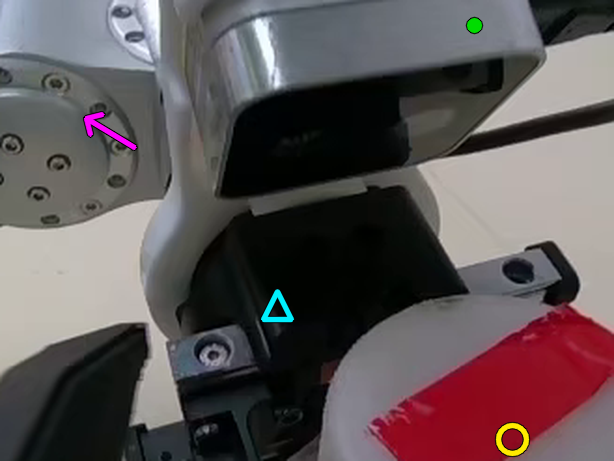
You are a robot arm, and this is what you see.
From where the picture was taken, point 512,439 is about 3.1 inches away.
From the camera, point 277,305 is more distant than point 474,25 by 1.3 inches.
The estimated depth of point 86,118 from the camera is 7.3 inches.
